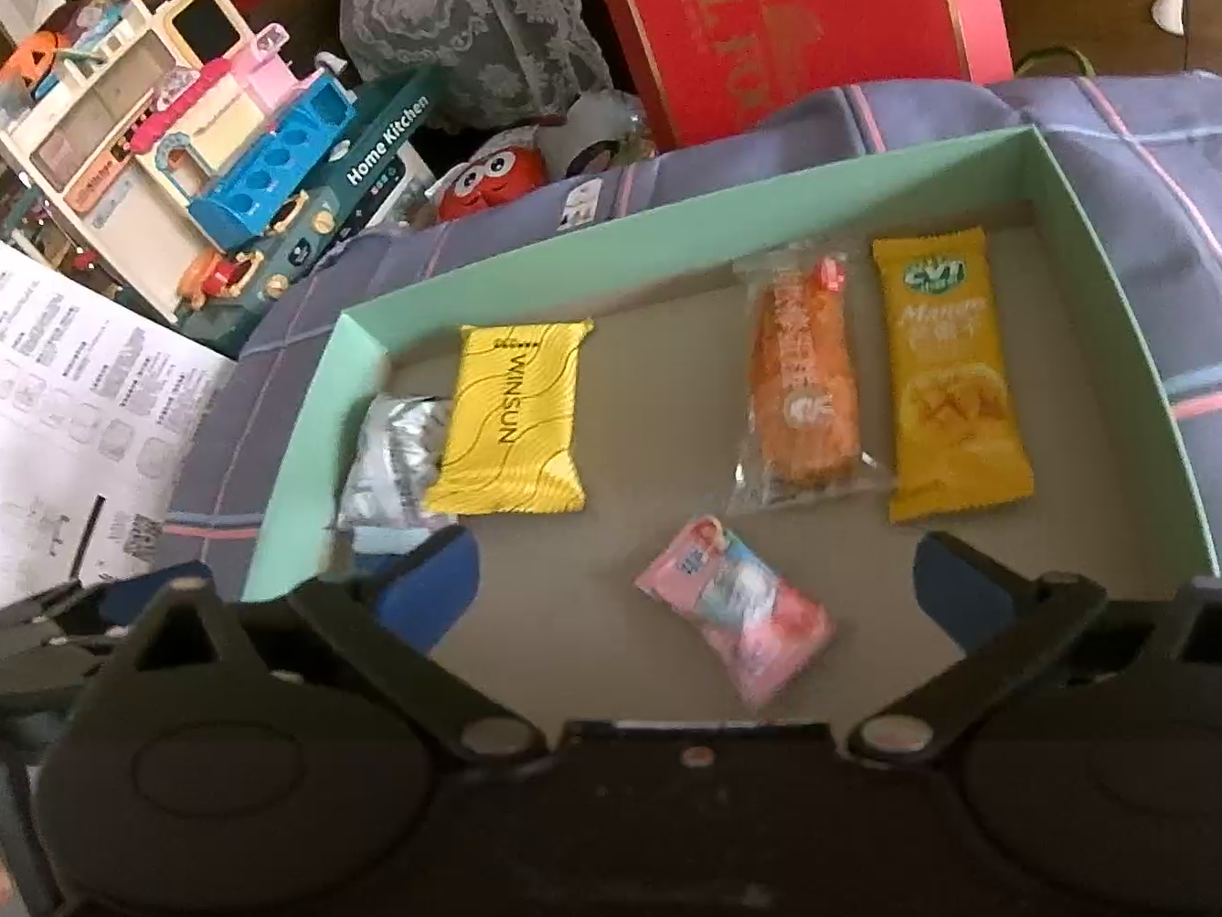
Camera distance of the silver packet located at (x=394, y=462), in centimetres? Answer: 30.3 cm
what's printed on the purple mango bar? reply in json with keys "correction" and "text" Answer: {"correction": "the mango bar is yellow, not purple", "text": "cvt mango"}
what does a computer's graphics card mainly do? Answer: it renders the images and video that get shown on the screen.
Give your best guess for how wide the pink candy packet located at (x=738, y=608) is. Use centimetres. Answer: 3.4 cm
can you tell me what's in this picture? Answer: a black gripper is held over a shallow green box with a few wrapped snacks in it, sitting on plaid fabric with toys and a red box behind.
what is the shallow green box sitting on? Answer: a bluish plaid cloth
